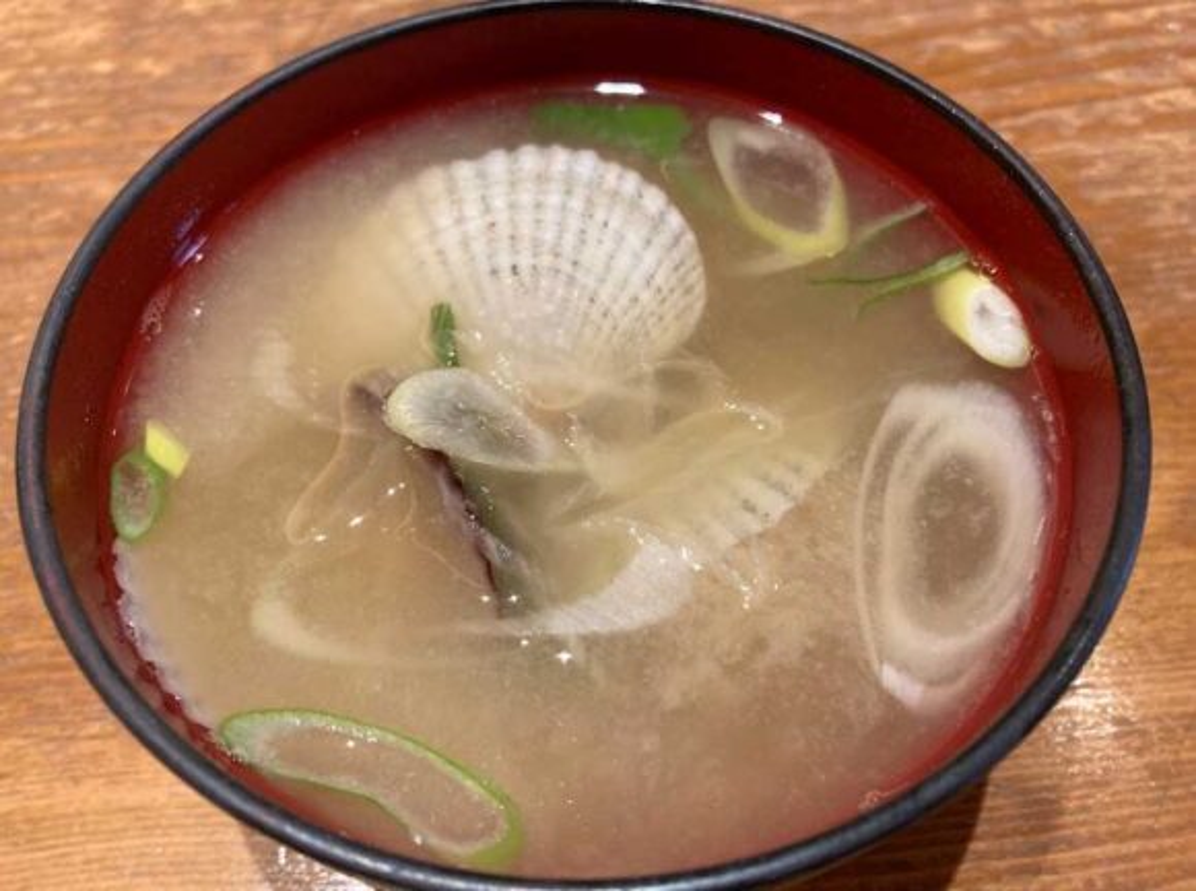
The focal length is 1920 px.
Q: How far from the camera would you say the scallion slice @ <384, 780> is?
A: ~175 millimeters
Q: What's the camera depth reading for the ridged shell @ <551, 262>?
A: ~204 millimeters
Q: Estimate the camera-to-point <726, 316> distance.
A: ~202 millimeters
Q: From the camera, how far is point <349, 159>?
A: ~216 millimeters
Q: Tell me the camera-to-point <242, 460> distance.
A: ~193 millimeters
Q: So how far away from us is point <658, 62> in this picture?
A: ~217 millimeters
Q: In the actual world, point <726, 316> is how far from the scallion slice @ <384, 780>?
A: ~62 millimeters
